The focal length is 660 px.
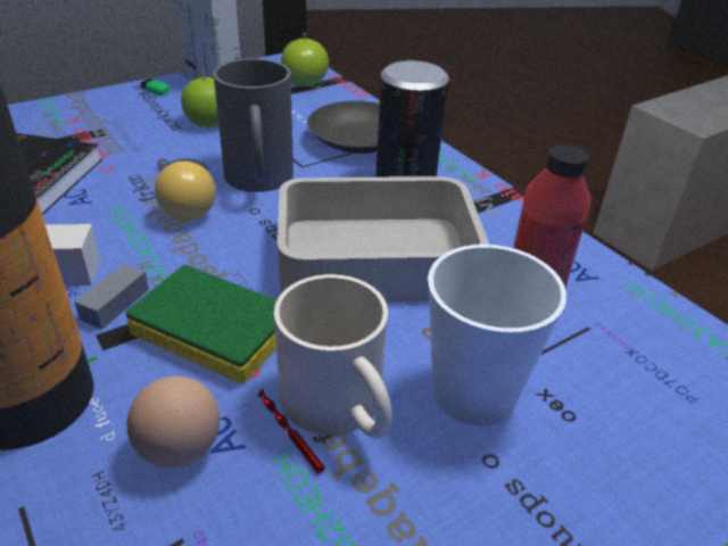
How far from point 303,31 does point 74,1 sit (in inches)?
68.79

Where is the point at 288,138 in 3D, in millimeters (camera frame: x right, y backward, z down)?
(-77, -677, -138)

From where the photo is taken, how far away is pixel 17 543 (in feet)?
1.251

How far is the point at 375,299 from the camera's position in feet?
1.459

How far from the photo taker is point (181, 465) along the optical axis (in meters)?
0.407

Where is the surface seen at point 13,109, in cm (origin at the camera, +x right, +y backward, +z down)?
(-43.4, -81.9, -20.2)

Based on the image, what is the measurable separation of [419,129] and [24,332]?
15.81 inches

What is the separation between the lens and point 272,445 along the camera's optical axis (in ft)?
1.449

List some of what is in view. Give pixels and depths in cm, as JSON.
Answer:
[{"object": "sponge", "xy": [207, 322], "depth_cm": 49.7}, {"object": "mug", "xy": [332, 373], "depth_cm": 41.3}, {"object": "block", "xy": [112, 296], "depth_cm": 52.2}, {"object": "plug", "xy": [155, 87], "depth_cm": 86.2}]

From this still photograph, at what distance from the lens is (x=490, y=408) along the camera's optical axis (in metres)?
0.446

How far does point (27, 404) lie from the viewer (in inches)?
16.28

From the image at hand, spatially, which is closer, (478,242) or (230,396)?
(230,396)

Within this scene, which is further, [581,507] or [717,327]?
[717,327]

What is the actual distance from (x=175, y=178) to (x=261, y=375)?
0.222 metres

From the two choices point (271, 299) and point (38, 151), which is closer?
point (271, 299)

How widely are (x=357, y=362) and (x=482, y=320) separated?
0.121 meters

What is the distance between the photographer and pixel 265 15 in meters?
2.469

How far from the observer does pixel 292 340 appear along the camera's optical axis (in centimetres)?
40.6
